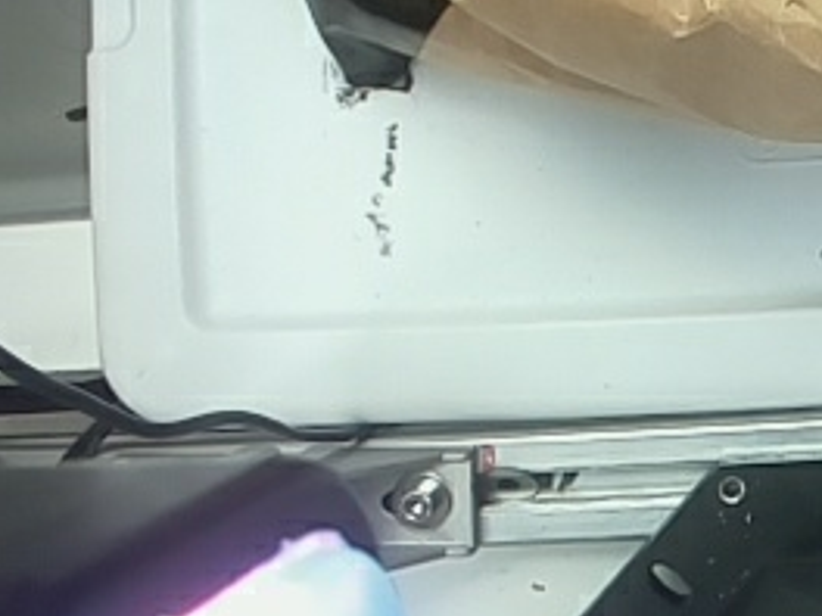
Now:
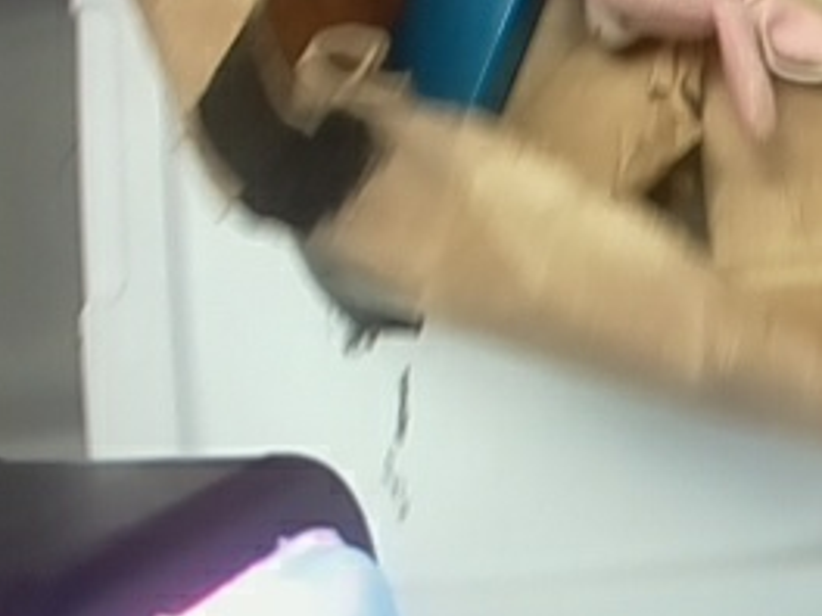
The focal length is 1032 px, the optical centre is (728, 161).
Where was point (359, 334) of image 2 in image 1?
[352, 90]
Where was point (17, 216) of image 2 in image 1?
out of view
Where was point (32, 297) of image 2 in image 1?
[26, 65]
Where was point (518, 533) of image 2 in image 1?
[490, 276]
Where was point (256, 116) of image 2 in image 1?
out of view
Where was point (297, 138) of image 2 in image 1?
out of view
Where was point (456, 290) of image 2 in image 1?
out of view
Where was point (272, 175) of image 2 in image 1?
out of view
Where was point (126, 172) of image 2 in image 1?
out of view
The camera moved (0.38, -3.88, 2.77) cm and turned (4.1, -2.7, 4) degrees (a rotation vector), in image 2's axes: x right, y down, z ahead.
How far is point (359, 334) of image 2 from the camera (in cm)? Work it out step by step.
In image 1: (352, 90)
Lens distortion: small
Corrected for the turn = (352, 90) rotated by (-4.1, 2.7, -4) degrees = (405, 189)
Shift in y = 189 − 334 = -145 px
Pixels from centre = 189 − 161 = 28 px
Depth = (focal length × move down − pixels from centre × move ahead) ÷ shift = (1032 × (-3.88) − 28 × 2.77) ÷ (-145) = (-4004.16 − 77.56) ÷ (-145) = -4081.72 ÷ (-145) = 28.1 cm
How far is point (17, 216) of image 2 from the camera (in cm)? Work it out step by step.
In image 1: out of view, so can't triangulate
Depth by eye ≈ 35.0 cm
